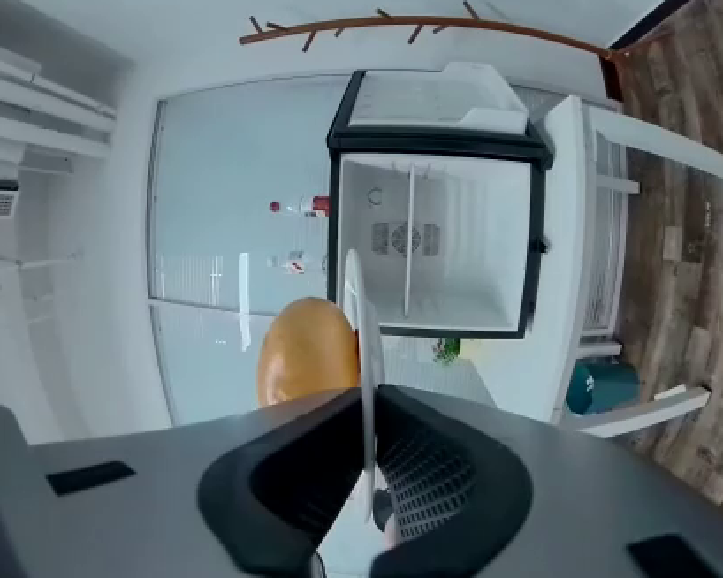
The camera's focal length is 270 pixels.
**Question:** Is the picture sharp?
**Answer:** No, it is somewhat soft and blurry, especially up close.

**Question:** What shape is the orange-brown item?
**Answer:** Oval

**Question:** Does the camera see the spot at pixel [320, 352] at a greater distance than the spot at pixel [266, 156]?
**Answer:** no

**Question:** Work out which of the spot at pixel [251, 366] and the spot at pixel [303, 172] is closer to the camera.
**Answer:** spot at pixel [303, 172]

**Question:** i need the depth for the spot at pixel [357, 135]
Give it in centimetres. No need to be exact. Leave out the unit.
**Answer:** 46

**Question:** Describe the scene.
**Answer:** A dark gripper holds a thin white plate beside a rounded orange-brown item that looks like a bun. Beyond it is a small open fridge with an empty white interior, and bottles stand nearby. The view is turned sideways, with white walls and a wood-look floor.

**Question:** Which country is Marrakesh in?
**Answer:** Morocco

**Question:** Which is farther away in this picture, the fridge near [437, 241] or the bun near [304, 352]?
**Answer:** fridge

